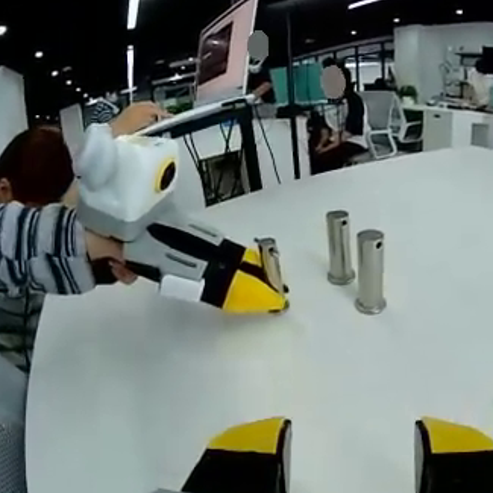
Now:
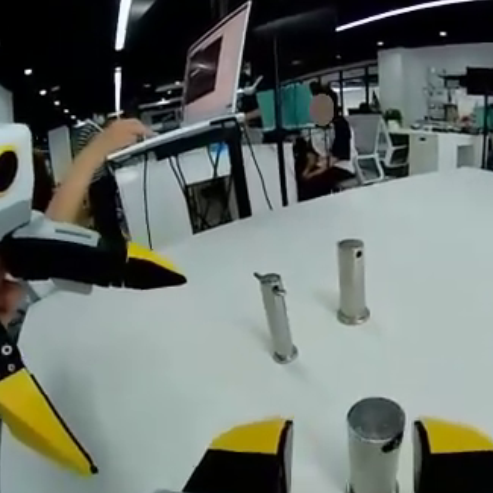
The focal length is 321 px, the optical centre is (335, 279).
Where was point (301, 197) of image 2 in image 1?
[313, 170]
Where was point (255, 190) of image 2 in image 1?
[265, 165]
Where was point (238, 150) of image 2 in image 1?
[250, 129]
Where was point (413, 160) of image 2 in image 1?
[427, 136]
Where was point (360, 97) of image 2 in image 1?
[375, 73]
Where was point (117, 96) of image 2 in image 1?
[130, 73]
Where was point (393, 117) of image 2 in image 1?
[408, 93]
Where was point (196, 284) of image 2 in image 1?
hidden
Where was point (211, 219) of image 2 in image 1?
[223, 191]
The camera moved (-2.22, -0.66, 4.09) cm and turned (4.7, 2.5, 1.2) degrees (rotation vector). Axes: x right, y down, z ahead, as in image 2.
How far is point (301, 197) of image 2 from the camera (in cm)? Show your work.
Match in image 1: (313, 170)
Lens distortion: small
Corrected for the turn = (313, 170) rotated by (-4.7, -2.5, -1.2) degrees = (298, 199)
Parallax in x = 298 - 301 = -3 px, too small to triangulate
Estimated depth ≈ 215.9 cm
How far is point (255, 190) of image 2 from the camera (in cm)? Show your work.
Match in image 1: (265, 165)
Lens distortion: too large to triangulate
Estimated depth ≈ 195.9 cm
